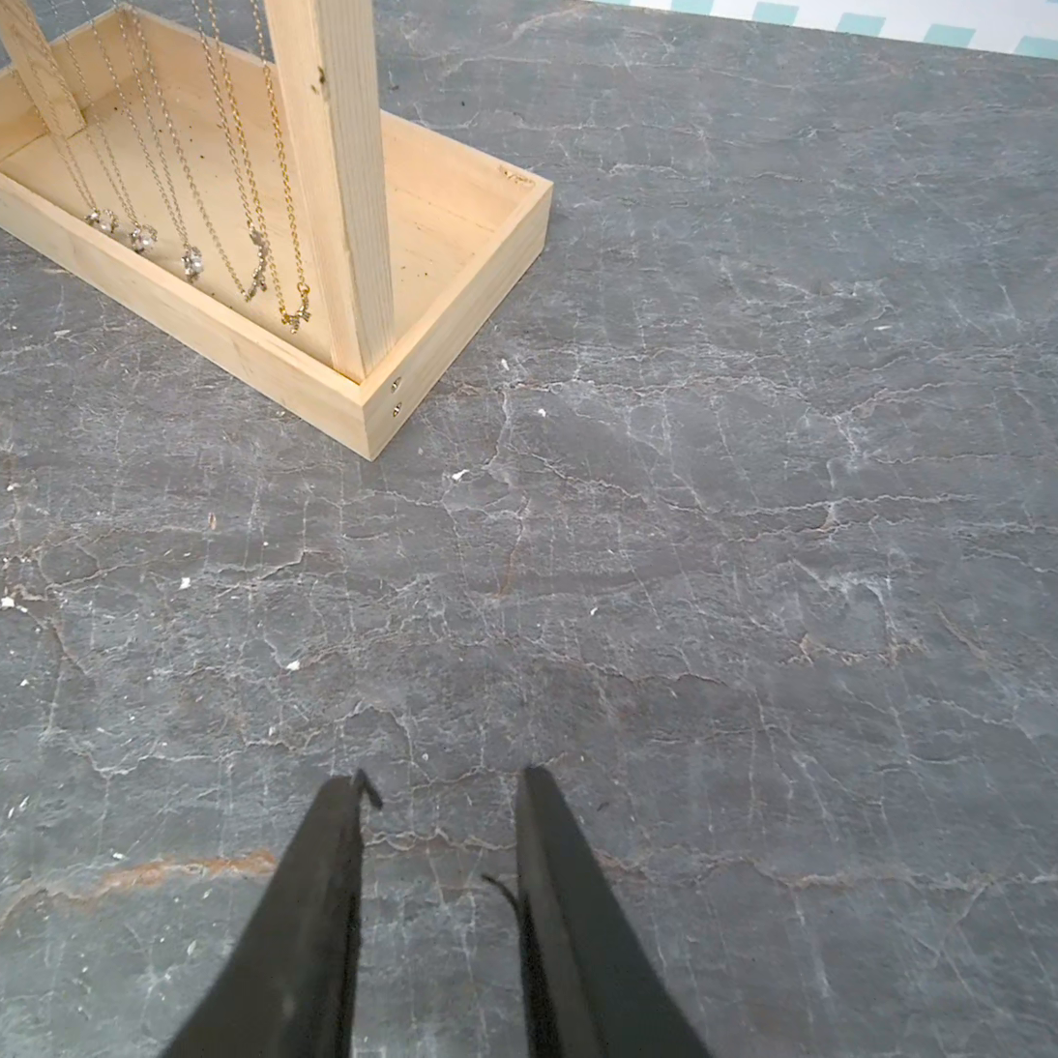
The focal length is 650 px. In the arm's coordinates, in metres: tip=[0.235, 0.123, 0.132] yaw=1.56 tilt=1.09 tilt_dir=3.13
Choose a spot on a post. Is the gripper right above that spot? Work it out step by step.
Post: pixel (338, 32)
Going straight down, the gripper lands at: (442, 900)
Gap right in the image ≈ -0.028 m
Gap up in the image ≈ 0.166 m
Image right, in the arm's axes = (cos(yaw), sin(yaw)) = (cos(1.56), sin(1.56)) = (0.011, 1.000)
Image up, in the arm's axes = (-sin(yaw), cos(yaw)) = (-1.000, 0.011)
Move = gap right × image right + gap up × image up = -0.028 × (0.011, 1.000) + 0.166 × (-1.000, 0.011) = (-0.166, -0.026) m
Goal = tip + move = (0.235, 0.123) + (-0.166, -0.026) = (0.069, 0.097) m
Length of the move = √((-0.166)² + (-0.026)²) = 0.168 m
Lined up (within 0.02 m)? 0.168 ≥ 0.02, so no
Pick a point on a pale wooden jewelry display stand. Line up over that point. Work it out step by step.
Pale wooden jewelry display stand: pixel (423, 221)
Going straight down, the gripper lands at: (442, 900)
Gap right in the image ≈ -0.012 m
Gap up in the image ≈ 0.292 m
Image right, in the arm's axes = (cos(yaw), sin(yaw)) = (cos(1.56), sin(1.56)) = (0.011, 1.000)
Image up, in the arm's axes = (-sin(yaw), cos(yaw)) = (-1.000, 0.011)
Move = gap right × image right + gap up × image up = -0.012 × (0.011, 1.000) + 0.292 × (-1.000, 0.011) = (-0.292, -0.009) m
Goal = tip + move = (0.235, 0.123) + (-0.292, -0.009) = (-0.057, 0.114) m
Length of the move = √((-0.292)² + (-0.009)²) = 0.292 m
Already lined up (within 0.02 m)? 0.292 ≥ 0.02, so no
